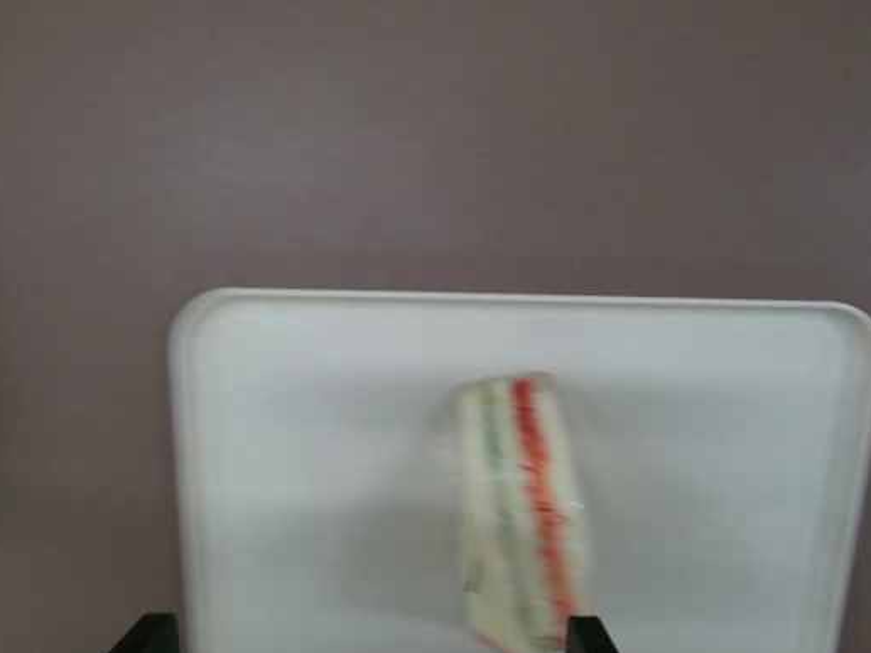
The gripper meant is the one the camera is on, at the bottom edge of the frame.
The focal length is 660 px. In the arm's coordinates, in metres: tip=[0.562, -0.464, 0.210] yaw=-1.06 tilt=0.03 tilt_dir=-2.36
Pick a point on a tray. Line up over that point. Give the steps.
Tray: at (304, 507)
Spot straight below the gripper: (399, 437)
Error right in the picture ~ -0.055 m
Error up in the picture ~ -0.040 m
Picture right, in the arm's axes = (cos(yaw), sin(yaw)) = (cos(-1.06), sin(-1.06)) = (0.489, -0.872)
Picture up, in the arm's axes = (-sin(yaw), cos(yaw)) = (0.872, 0.489)
Move = error right * picture right + error up * picture up = -0.055 * (0.489, -0.872) + (-0.040) * (0.872, 0.489) = (-0.062, 0.028) m
Goal = tip + move = (0.562, -0.464) + (-0.062, 0.028) = (0.500, -0.436) m
Length of the move = sqrt((-0.062)**2 + 0.028**2) = 0.068 m
Lined up before the move (within 0.02 m)? 0.068 >= 0.02, so no
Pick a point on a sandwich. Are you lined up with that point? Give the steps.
Sandwich: at (517, 520)
Spot straight below the gripper: (399, 437)
Error right in the picture ~ 0.058 m
Error up in the picture ~ -0.030 m
Picture right, in the arm's axes = (cos(yaw), sin(yaw)) = (cos(-1.06), sin(-1.06)) = (0.489, -0.872)
Picture up, in the arm's axes = (-sin(yaw), cos(yaw)) = (0.872, 0.489)
Move = error right * picture right + error up * picture up = 0.058 * (0.489, -0.872) + (-0.030) * (0.872, 0.489) = (0.002, -0.065) m
Goal = tip + move = (0.562, -0.464) + (0.002, -0.065) = (0.564, -0.529) m
Length of the move = sqrt(0.002**2 + (-0.065)**2) = 0.065 m
Lined up (within 0.02 m)? 0.065 >= 0.02, so no
